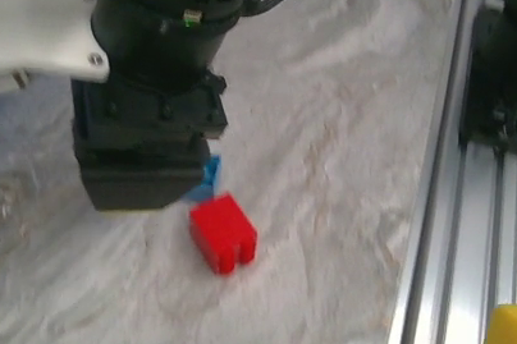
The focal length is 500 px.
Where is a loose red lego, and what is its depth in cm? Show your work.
Position in the image: (222, 233)
Edge pixels: (203, 199), (243, 265)
Size in the image = √((243 − 203)² + (265 − 199)²) = 77 px
True size ≈ 5.2 cm
Distance from the camera = focal length × true size ÷ size in the image = 500 × 5.2 ÷ 77 = 33.8 cm
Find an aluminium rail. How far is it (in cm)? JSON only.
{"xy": [477, 261], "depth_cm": 35.3}
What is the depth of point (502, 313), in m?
0.09
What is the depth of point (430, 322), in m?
0.33
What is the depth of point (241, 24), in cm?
51.7
